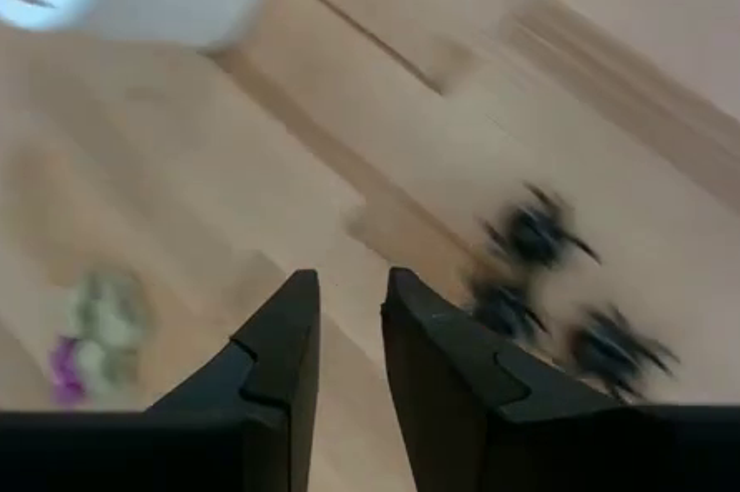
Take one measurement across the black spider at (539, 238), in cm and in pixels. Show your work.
Physical size ≈ 1.9 cm
Opposite edges: (511, 257), (564, 222)
Apparent size = sqrt((564 - 511)^2 + (257 - 222)^2) = 64 px
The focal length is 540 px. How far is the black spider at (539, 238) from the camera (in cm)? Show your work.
Depth = focal length * physical size / apparent size = 540 * 1.9 / 64 = 16.0 cm
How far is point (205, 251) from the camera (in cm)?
22.3
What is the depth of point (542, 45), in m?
0.17
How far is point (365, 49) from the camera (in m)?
0.19
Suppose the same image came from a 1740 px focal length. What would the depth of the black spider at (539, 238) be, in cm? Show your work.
Depth = focal length * physical size / apparent size = 1740 * 1.9 / 64 = 51.7 cm
